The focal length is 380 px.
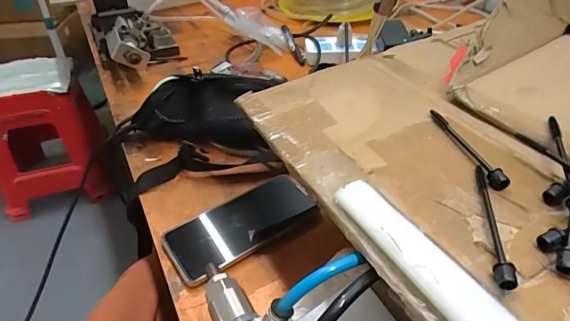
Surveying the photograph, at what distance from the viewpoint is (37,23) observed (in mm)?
2204

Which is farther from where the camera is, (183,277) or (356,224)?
(183,277)

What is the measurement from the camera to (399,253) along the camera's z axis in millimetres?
212

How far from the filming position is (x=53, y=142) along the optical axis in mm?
1810

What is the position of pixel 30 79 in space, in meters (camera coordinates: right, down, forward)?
(-0.908, -0.287, 1.363)

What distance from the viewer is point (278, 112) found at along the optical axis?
0.366 metres

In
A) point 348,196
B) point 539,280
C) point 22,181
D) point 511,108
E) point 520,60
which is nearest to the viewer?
point 539,280

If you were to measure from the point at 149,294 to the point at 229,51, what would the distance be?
20.22 inches

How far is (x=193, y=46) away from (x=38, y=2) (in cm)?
184.9

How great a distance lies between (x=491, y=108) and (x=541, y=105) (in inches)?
1.49

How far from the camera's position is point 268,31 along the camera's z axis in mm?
762

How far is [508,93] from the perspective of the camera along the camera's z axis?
327 mm

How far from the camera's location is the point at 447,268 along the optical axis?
20.0cm

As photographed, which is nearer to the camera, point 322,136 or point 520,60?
point 322,136

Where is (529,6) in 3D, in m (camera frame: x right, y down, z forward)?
(0.242, -0.152, 0.378)

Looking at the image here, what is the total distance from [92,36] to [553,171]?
0.878 meters

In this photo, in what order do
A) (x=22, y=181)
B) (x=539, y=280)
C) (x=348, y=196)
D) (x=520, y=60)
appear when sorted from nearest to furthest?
1. (x=539, y=280)
2. (x=348, y=196)
3. (x=520, y=60)
4. (x=22, y=181)

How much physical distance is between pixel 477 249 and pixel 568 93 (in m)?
0.186

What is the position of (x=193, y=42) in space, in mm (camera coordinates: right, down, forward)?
(-201, -257, 835)

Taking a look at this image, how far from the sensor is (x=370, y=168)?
288 millimetres

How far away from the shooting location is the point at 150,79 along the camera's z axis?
0.760 metres

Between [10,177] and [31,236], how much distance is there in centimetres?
46.2
